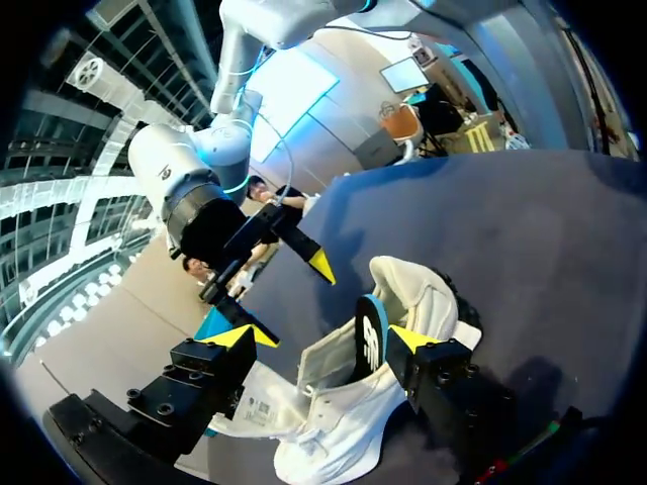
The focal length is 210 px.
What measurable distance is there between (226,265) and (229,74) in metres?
0.51

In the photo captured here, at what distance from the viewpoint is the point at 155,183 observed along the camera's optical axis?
0.631ft

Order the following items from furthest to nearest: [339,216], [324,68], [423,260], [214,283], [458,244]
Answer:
[324,68], [339,216], [423,260], [458,244], [214,283]

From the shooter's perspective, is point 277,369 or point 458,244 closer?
point 458,244

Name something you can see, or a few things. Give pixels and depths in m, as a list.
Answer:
- upturned insole (373, 338): 0.154 m
- shoe (354, 425): 0.117 m

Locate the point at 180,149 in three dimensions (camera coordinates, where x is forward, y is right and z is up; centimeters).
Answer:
(21.6, -18.7, 13.1)

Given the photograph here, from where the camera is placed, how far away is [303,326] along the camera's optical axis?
0.41 m

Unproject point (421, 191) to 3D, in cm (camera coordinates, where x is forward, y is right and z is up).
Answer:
(37.8, 19.4, 11.0)

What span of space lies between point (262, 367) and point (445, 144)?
243.7 cm

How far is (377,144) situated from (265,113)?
1000 millimetres

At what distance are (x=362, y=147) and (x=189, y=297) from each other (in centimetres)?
241.8

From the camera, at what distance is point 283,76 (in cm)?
138.2

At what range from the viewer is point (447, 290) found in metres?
0.15

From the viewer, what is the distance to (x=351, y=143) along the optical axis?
78.52 inches

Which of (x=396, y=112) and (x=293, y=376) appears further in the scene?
(x=396, y=112)

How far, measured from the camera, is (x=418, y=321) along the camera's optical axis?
5.10 inches

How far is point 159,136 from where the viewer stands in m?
0.21

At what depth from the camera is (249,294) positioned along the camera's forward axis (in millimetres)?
949
